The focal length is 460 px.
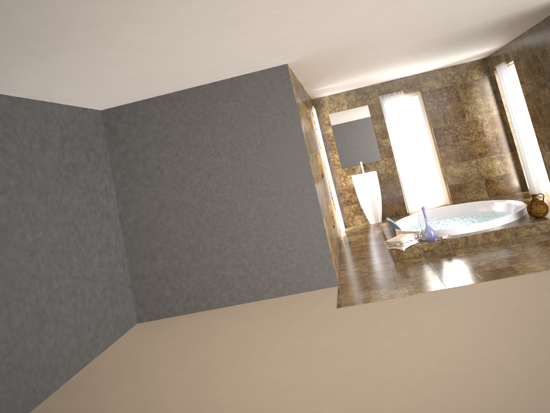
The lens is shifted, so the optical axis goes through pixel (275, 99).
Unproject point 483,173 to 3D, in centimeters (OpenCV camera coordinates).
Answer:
(381, 135, 847)

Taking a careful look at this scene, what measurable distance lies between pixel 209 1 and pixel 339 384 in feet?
8.30

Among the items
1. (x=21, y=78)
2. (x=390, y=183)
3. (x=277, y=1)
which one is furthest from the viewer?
(x=390, y=183)

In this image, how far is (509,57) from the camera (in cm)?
758

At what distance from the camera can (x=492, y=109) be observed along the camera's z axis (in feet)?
28.1

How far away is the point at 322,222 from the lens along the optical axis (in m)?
5.09

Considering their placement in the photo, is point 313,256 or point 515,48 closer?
point 313,256

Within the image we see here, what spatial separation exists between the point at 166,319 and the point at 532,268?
150 inches

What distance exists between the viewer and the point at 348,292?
15.4ft

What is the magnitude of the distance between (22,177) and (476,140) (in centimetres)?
743

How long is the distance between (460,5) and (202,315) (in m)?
4.16

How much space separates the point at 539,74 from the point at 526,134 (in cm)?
137

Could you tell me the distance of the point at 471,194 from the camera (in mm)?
8460

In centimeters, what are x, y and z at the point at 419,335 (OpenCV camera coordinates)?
(103, 169, 332)

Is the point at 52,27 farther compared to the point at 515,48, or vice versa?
the point at 515,48

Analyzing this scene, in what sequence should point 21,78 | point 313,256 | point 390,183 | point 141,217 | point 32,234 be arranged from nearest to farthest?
point 21,78 < point 32,234 < point 313,256 < point 141,217 < point 390,183

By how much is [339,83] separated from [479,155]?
3078 mm

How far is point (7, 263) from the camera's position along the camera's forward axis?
11.9 feet

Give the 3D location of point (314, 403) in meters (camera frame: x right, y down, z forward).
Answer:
(0.23, 1.78, 2.72)

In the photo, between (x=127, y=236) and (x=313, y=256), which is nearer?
(x=313, y=256)

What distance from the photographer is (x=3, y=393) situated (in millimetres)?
3302

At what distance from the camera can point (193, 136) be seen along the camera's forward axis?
5416 mm

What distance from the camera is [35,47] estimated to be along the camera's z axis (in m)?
3.10
